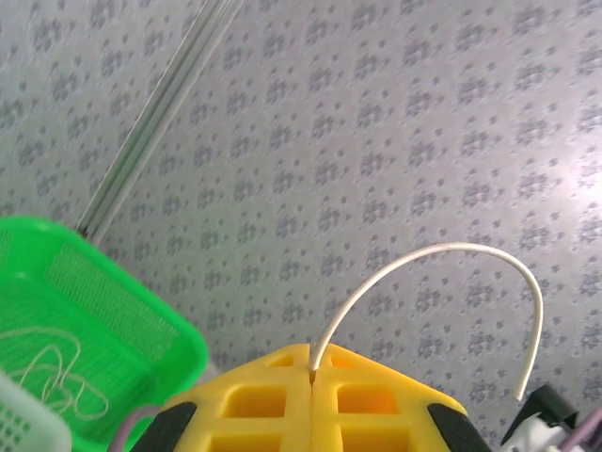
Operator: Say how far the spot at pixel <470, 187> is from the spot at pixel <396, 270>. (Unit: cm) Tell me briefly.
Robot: approx 19.3 cm
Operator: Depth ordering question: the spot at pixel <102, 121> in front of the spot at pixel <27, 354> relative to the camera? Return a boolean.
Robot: false
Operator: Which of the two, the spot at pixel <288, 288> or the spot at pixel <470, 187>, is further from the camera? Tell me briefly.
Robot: Probably the spot at pixel <288, 288>.
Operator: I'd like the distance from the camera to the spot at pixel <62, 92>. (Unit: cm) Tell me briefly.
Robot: That's 58.6 cm.
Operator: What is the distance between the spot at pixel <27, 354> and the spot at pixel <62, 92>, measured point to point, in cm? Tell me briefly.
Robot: They're about 39.9 cm apart.
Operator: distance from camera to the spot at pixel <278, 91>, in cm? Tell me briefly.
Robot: The spot at pixel <278, 91> sits about 70.9 cm away.
